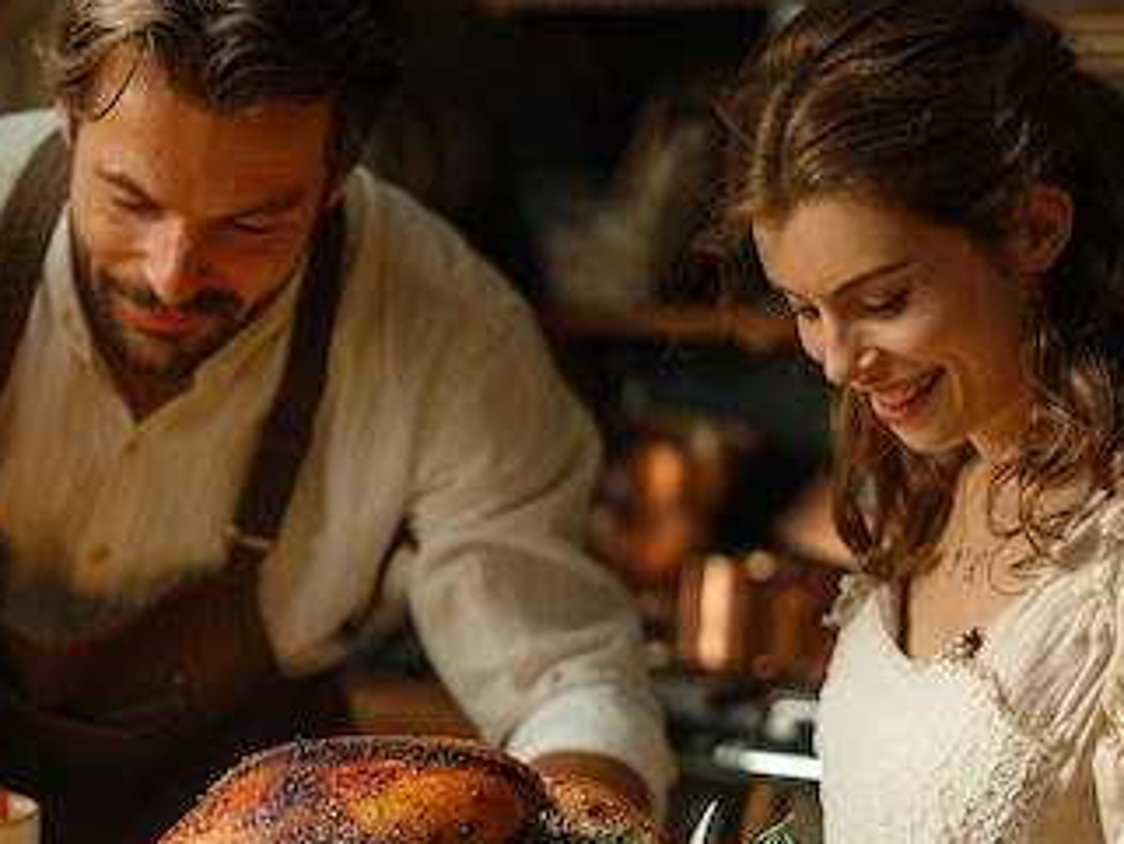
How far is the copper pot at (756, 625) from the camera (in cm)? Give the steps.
Opposite edges: (675, 600), (835, 600)
Actual span: about 25.8 cm
Span in pixels = 835 - 675 = 160 px
Focal length: about 2790 px
Distance = focal length * actual span / span in pixels = 2790 * 25.8 / 160 = 449.9 cm
